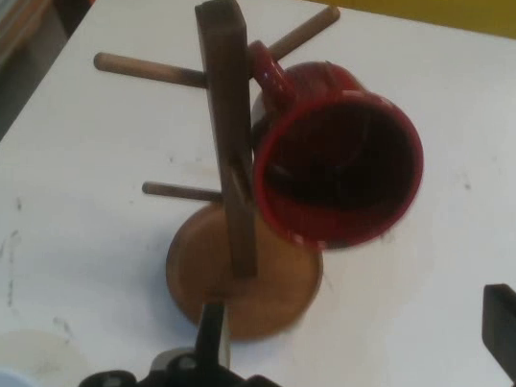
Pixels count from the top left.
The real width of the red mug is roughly 9.1 centimetres.
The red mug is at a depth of 41.0 centimetres.
